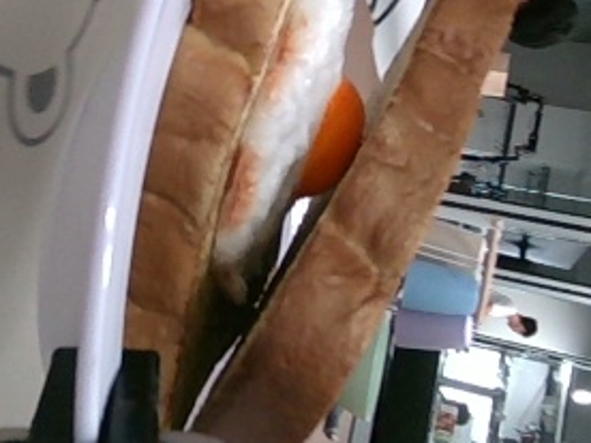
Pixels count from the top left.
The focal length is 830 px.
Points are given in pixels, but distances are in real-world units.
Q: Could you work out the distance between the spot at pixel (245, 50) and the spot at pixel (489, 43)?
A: From the spot at pixel (245, 50) to the spot at pixel (489, 43) it is 2.5 inches.
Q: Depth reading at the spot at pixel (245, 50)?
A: The distance from the camera to the spot at pixel (245, 50) is 6.5 inches.
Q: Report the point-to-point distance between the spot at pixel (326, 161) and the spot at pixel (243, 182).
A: The spot at pixel (326, 161) and the spot at pixel (243, 182) sit about 1.2 inches from each other.
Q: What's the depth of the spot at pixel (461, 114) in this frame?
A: The spot at pixel (461, 114) is at a depth of 7.6 inches.
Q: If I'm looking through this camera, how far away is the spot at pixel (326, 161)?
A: From the lens, the spot at pixel (326, 161) is about 8.1 inches away.
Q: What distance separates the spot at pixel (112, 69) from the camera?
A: From the lens, the spot at pixel (112, 69) is about 6.6 inches away.
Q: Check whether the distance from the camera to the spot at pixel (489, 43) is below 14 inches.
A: Yes
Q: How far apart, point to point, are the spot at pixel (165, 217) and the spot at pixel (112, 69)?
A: The real-world distance between the spot at pixel (165, 217) and the spot at pixel (112, 69) is approximately 1.3 inches.
